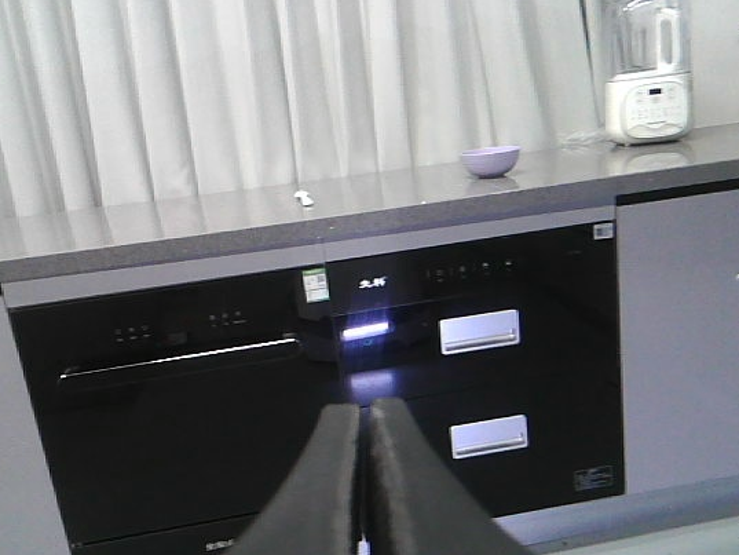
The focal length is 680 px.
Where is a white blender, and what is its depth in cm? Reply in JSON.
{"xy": [647, 103], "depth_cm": 168.5}
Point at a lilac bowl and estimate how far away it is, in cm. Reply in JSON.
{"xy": [494, 160], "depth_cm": 146.5}
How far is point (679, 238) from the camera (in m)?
1.380
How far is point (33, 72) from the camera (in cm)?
177.2
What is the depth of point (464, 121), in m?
1.898
